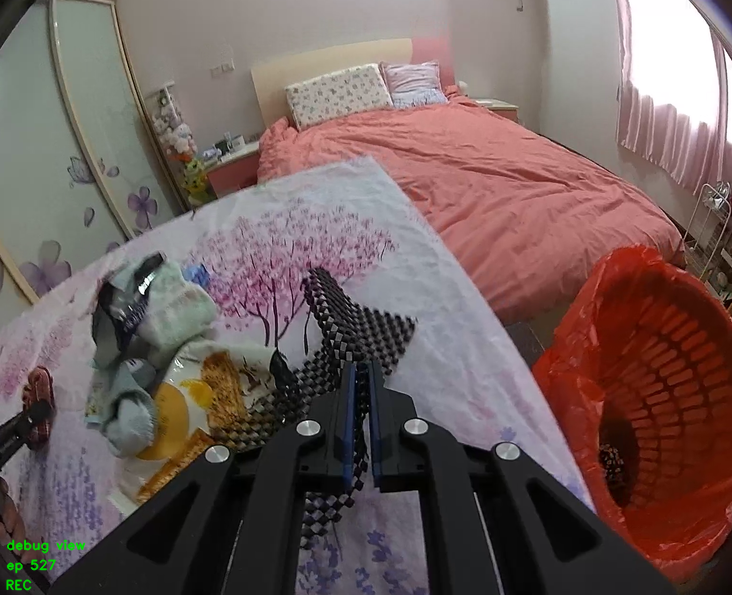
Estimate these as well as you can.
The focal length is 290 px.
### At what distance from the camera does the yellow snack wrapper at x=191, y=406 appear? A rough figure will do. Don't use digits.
Thirteen centimetres.

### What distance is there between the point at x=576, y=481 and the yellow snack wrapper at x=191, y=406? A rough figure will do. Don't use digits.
Twenty centimetres.

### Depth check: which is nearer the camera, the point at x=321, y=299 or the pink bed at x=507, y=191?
The point at x=321, y=299.

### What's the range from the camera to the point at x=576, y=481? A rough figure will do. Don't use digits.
Nine centimetres.

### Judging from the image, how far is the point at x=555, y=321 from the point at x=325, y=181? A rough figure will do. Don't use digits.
Fifty-one centimetres.

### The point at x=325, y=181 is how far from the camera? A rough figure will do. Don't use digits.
Thirty-five centimetres.

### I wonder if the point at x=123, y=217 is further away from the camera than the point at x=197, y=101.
No.

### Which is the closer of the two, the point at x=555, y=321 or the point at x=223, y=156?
The point at x=555, y=321.

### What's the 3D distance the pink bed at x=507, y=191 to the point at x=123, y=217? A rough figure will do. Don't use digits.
One hundred eighty-seven centimetres.

